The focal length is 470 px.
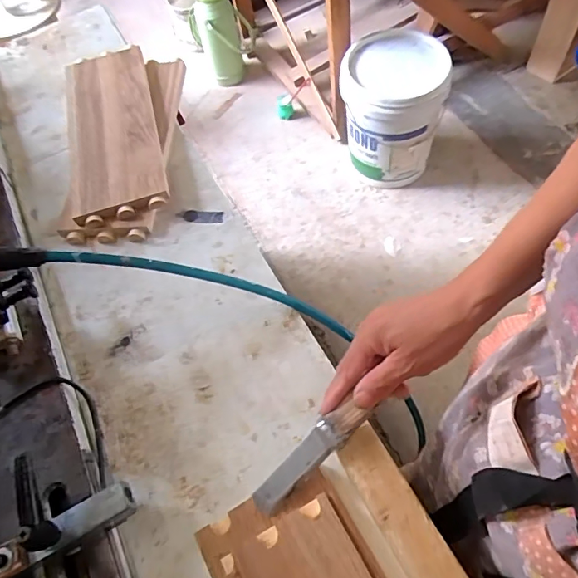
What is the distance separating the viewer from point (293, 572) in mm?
363

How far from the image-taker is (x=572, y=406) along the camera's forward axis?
0.209 metres

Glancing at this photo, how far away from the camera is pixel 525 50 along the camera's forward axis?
1.928 m

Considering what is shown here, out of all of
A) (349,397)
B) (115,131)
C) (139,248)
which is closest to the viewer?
(349,397)

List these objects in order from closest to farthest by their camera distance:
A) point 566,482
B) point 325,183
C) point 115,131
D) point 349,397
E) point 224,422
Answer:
point 566,482 < point 349,397 < point 224,422 < point 115,131 < point 325,183

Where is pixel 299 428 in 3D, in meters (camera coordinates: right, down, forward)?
(0.010, 0.133, 0.445)

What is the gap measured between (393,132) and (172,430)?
1.168 metres

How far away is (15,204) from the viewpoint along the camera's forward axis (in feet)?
2.006

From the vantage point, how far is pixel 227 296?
1.715ft

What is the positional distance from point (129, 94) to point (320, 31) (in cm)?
164.1

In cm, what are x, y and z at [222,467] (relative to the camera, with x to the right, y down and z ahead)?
(-6.2, 16.7, 43.7)

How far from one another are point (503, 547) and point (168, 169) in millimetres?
541

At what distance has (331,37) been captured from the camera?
4.467 ft

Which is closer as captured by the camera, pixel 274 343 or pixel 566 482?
pixel 566 482

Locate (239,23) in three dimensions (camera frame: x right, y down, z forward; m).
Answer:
(-0.191, -1.026, 1.813)

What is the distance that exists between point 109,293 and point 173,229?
0.353ft

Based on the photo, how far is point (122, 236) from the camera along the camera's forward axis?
1.893ft

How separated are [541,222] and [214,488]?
353 mm

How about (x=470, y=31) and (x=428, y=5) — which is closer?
(x=428, y=5)

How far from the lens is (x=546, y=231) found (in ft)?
1.121

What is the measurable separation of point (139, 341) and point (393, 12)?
1.905 meters

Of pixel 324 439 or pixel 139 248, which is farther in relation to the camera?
pixel 139 248

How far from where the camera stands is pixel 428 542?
1.197 feet
